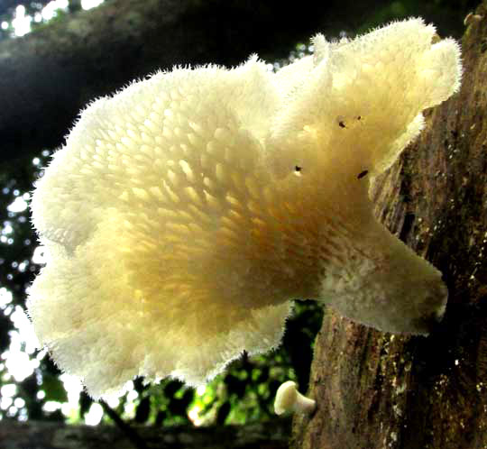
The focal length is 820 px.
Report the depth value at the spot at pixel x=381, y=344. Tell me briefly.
From the viewpoint of this photo, the spot at pixel x=381, y=344 is 15.6 cm away.
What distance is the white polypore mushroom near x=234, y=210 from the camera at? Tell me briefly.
In camera coordinates, the white polypore mushroom near x=234, y=210 has a depth of 13.4 cm.
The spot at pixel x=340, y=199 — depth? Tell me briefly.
From where the picture was taken, the spot at pixel x=340, y=199 is about 13.6 cm away.
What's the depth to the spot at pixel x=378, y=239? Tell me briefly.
The spot at pixel x=378, y=239 sits 13.7 cm from the camera.
